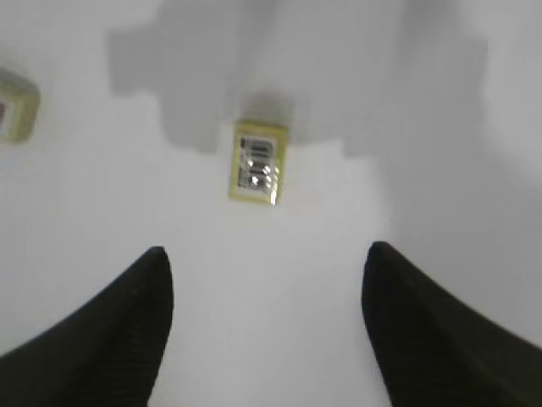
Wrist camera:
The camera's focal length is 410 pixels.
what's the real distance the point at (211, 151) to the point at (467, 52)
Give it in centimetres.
10.9 cm.
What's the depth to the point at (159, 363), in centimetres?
11.0 cm.
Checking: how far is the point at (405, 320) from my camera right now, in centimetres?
9.0 cm.
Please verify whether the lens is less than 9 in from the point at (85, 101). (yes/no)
Yes.
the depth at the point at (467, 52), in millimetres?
160 mm.
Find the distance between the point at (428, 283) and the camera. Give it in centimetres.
9.4 cm.
